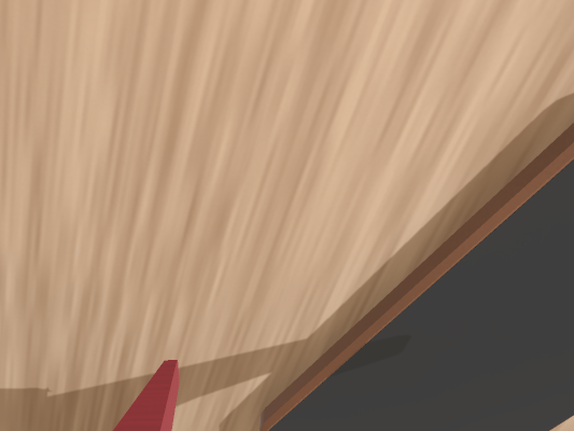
Operator: Between the spot at (103, 18) and the spot at (427, 228), which is further from where the shot was taken?
Robot: the spot at (427, 228)
Operator: Measure the straight-line distance from the spot at (427, 228) to the spot at (502, 321). Round it.
Robot: around 3 cm
Operator: Estimate the camera's range to the spot at (297, 39). Round it.
Robot: around 11 cm
Operator: Can you see whether the phone near (477, 328) or the spot at (14, 380) is farther from the camera?
Robot: the spot at (14, 380)
